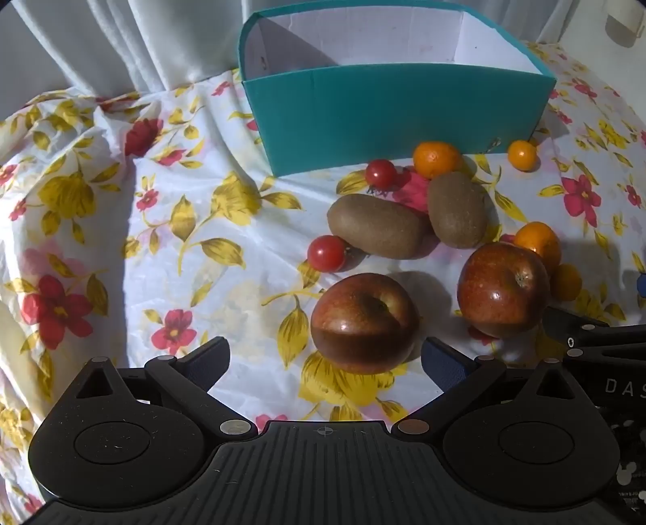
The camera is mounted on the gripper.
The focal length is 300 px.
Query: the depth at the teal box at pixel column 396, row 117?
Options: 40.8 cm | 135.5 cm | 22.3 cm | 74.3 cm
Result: 22.3 cm
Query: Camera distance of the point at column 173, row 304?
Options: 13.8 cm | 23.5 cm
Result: 23.5 cm
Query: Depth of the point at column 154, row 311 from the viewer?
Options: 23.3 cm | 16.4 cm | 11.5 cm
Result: 23.3 cm
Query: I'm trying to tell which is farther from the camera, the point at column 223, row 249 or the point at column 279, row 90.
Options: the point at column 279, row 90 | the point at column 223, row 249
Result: the point at column 223, row 249
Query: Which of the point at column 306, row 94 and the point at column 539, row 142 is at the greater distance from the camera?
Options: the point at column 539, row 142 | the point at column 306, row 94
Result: the point at column 539, row 142
